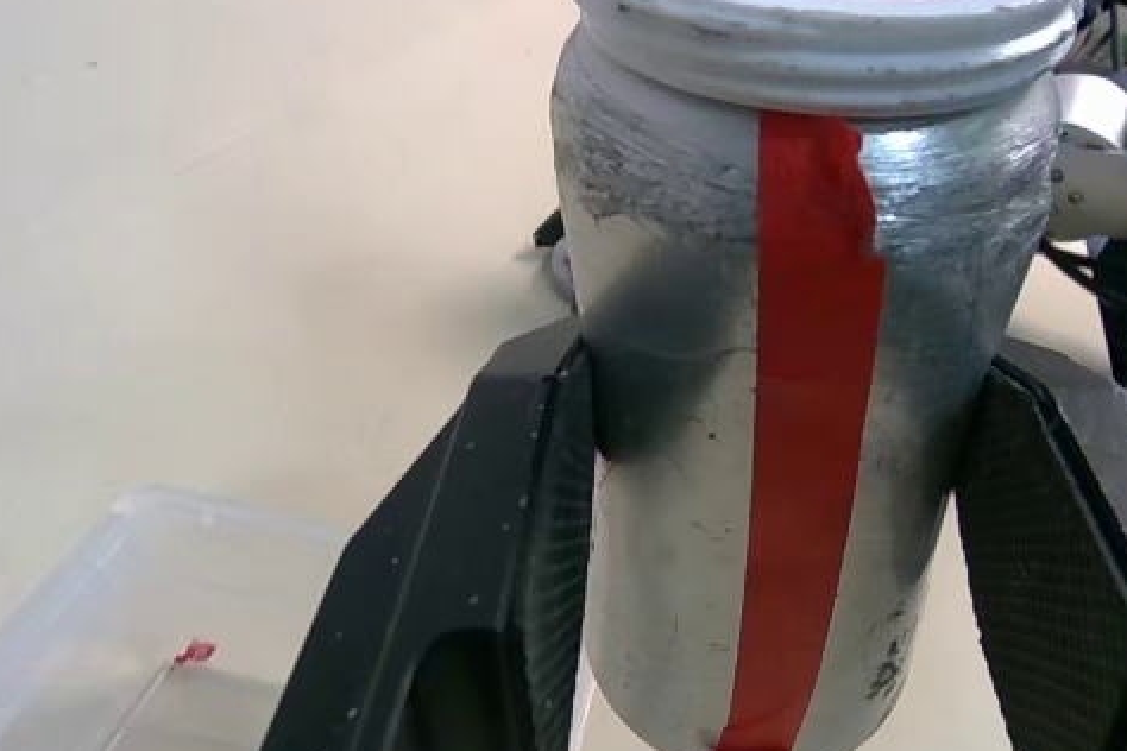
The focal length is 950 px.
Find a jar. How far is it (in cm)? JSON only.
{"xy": [809, 112], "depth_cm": 6.4}
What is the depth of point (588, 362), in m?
0.09
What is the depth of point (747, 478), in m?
0.08
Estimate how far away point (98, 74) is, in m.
0.40
